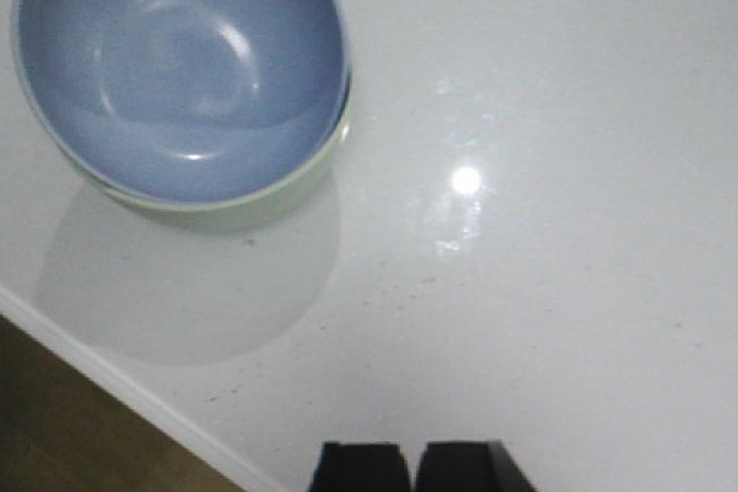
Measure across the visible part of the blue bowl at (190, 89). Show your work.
Real size: about 12.9 cm
Edges: (25, 90), (347, 90)
Size in the image = 347 - 25 = 322 px
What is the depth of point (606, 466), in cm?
31.3
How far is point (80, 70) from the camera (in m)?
0.319
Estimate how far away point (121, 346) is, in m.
0.328
